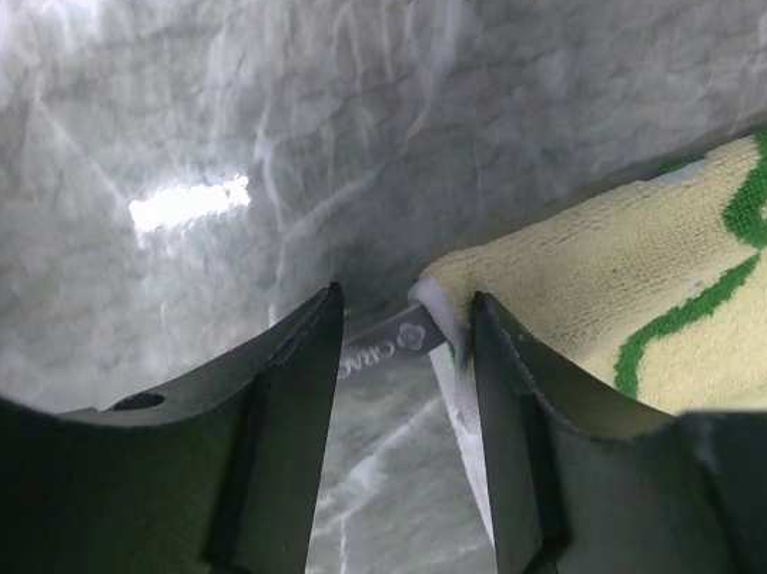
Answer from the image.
Would the gripper still be short of the towel located at (720, 282) after advancing 2.3 cm in the direction it points? Format: JSON -> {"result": false}
My fingers vs the towel located at (720, 282): how far apart, left to right (centimeters)? Roughly is fine. Format: JSON Count right as positive. -> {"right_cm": 9}
For this image, determine the depth of the grey label located at (409, 335). Give it in centimeters. Roughly is fine. Format: JSON -> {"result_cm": 16}
